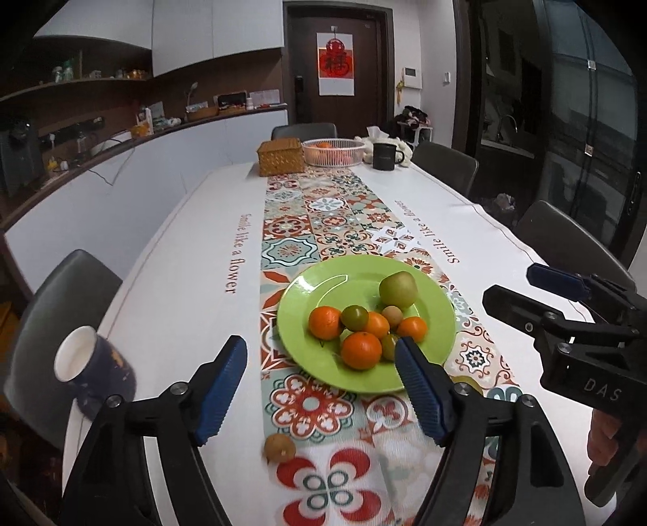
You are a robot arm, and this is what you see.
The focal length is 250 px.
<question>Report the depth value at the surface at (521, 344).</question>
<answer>about 25.1 centimetres</answer>
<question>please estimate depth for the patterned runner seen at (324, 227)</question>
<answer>about 49.7 centimetres</answer>
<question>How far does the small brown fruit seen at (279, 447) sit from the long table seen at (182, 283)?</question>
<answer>about 31.5 centimetres</answer>
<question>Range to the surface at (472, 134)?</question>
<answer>about 145.0 centimetres</answer>
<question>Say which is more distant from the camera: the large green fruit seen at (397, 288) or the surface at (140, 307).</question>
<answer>the surface at (140, 307)</answer>
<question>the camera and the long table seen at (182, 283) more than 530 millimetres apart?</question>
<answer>no</answer>
